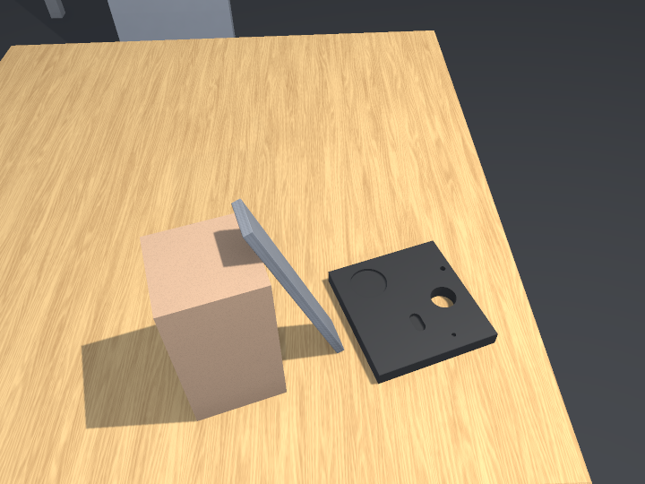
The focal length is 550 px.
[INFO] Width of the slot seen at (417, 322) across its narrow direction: 14mm
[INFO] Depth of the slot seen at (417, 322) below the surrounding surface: 5mm
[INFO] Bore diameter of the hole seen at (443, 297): 32mm
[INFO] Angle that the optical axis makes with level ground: 47 deg
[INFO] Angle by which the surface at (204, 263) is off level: 0 deg
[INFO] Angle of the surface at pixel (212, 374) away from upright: 0 deg
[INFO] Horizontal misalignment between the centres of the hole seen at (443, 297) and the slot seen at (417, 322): 52mm
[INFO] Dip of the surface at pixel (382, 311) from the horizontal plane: 0 deg
